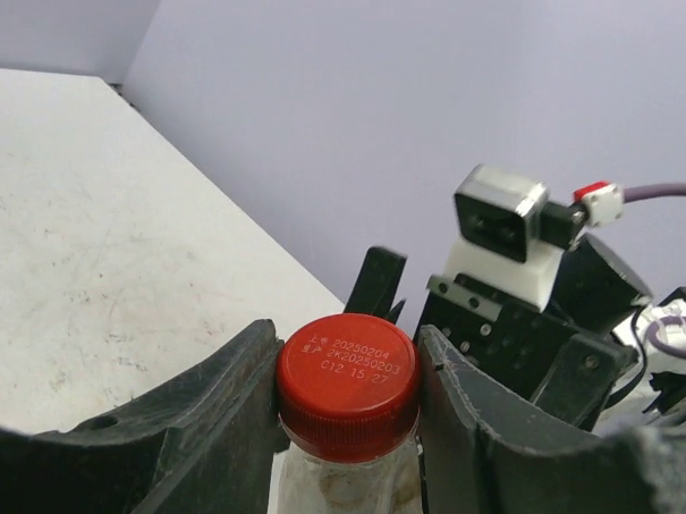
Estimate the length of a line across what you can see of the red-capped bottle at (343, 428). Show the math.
Physical span ≈ 3.4 cm
Edges: (285, 428), (415, 428)
Span in the image = 415 − 285 = 130 px
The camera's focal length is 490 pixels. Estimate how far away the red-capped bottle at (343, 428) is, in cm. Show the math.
Distance = focal length × physical span ÷ span in the image = 490 × 3.4 ÷ 130 = 12.8 cm
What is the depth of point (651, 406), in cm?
53.4
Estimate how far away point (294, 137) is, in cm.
80.7
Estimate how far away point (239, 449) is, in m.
0.099
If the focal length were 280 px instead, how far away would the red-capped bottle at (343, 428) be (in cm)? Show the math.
Distance = focal length × physical span ÷ span in the image = 280 × 3.4 ÷ 130 = 7.3 cm
